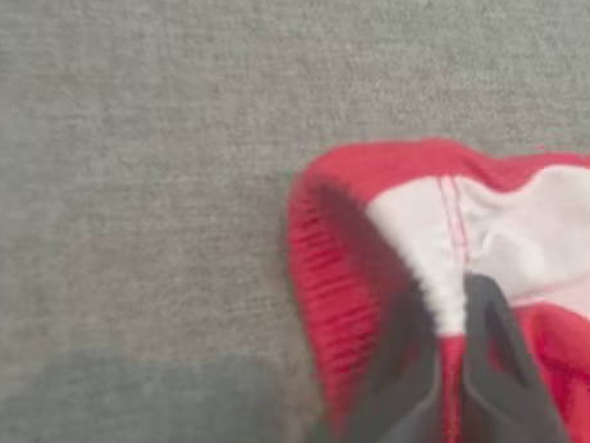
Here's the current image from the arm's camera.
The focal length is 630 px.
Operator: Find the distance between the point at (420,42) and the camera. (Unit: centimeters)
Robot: 13.2
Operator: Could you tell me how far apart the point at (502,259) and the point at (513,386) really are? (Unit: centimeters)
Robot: 3.0
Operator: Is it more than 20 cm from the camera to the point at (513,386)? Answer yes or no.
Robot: no
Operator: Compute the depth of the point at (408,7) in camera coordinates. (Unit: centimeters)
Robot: 13.5
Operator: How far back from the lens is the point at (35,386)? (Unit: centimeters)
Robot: 9.7
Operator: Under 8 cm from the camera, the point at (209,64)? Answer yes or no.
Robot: no
